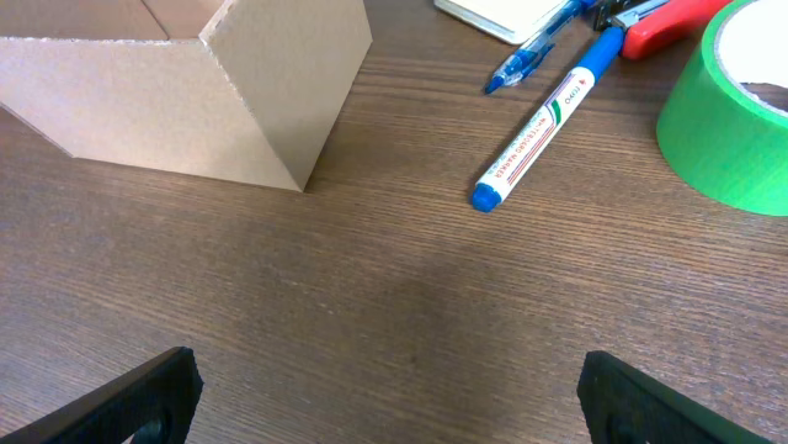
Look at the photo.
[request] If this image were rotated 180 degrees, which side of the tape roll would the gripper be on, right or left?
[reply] Right.
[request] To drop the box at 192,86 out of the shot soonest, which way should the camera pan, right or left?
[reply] Right.
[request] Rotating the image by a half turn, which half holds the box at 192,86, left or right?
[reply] Right.
